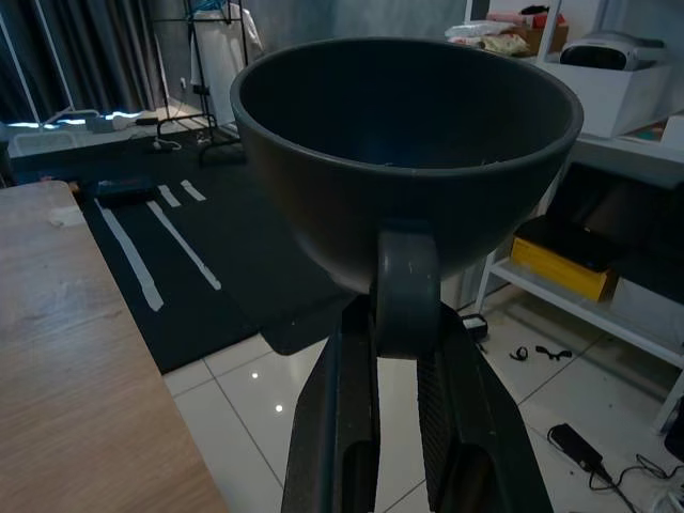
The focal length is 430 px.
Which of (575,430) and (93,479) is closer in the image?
(93,479)

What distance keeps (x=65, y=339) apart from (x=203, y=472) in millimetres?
146

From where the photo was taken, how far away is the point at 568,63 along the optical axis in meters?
0.934

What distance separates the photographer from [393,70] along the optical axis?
0.498ft

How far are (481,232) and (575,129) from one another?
3.1cm

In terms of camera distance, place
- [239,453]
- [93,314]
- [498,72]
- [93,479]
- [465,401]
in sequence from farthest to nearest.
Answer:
1. [239,453]
2. [93,314]
3. [93,479]
4. [498,72]
5. [465,401]

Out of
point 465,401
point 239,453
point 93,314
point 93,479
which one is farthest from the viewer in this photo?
point 239,453

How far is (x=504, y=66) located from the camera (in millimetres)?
133

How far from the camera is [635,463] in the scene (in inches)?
35.48

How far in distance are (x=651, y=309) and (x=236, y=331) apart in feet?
3.365

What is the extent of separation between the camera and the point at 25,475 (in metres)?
0.195

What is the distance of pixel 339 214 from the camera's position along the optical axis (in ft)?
0.297

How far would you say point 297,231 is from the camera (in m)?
0.108

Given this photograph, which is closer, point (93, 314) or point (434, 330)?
point (434, 330)

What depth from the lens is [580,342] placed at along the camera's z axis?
1.210 meters

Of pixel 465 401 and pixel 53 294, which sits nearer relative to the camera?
pixel 465 401

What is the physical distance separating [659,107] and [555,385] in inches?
26.84

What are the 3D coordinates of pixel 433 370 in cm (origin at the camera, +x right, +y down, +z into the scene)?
(1.7, 2.3, 8.3)

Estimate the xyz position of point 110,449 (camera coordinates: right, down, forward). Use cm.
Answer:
(-11.1, 9.4, 20.6)

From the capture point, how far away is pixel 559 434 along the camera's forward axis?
3.092 ft

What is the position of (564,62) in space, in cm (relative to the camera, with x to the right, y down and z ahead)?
(48.3, -41.4, 93.8)

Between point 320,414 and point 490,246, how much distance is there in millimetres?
63

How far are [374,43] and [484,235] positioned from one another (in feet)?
0.282
